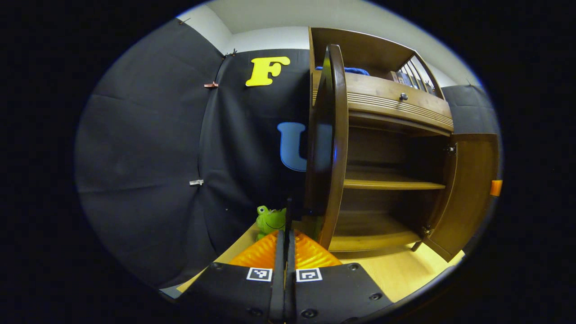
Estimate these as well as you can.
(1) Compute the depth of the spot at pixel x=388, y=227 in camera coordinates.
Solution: Approx. 51.9 cm.
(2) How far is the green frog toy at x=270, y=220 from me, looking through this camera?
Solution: Approx. 51.2 cm.
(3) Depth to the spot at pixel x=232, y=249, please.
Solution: Approx. 47.2 cm.
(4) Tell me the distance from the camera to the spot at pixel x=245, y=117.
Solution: Approx. 82.3 cm.
